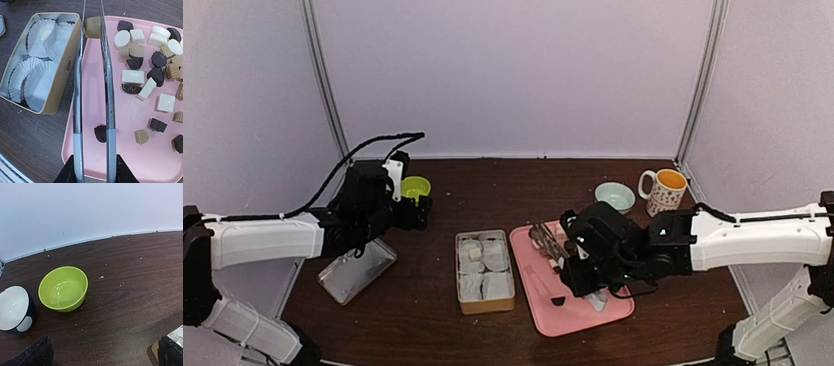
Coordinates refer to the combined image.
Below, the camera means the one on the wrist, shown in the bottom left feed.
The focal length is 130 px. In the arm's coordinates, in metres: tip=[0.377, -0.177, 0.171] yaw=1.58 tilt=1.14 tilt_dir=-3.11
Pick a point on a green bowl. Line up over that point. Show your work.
Green bowl: pixel (63, 288)
Spot straight below the gripper: (109, 360)
Gap right in the image ≈ -0.114 m
Gap up in the image ≈ 0.161 m
Image right, in the arm's axes = (cos(yaw), sin(yaw)) = (cos(1.58), sin(1.58)) = (-0.009, 1.000)
Image up, in the arm's axes = (-sin(yaw), cos(yaw)) = (-1.000, -0.009)
Move = gap right × image right + gap up × image up = -0.114 × (-0.009, 1.000) + 0.161 × (-1.000, -0.009) = (-0.160, -0.115) m
New position = tip + move = (0.377, -0.177) + (-0.160, -0.115) = (0.217, -0.292) m
Length of the move = √((-0.160)² + (-0.115)²) = 0.197 m
Lined up before moving (within 0.02 m)? 0.197 ≥ 0.02, so no
